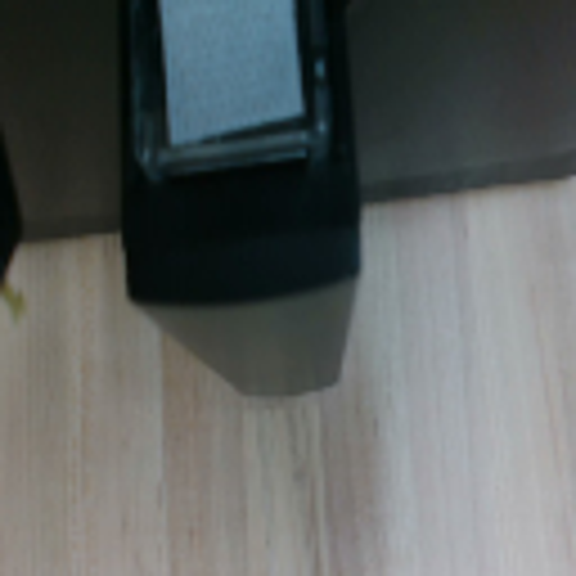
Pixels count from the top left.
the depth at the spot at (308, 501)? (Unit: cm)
22.0 centimeters.
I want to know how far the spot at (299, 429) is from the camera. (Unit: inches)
8.8 inches.
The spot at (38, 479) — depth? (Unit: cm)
23.4 centimeters.
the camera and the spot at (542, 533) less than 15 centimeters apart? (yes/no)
No.
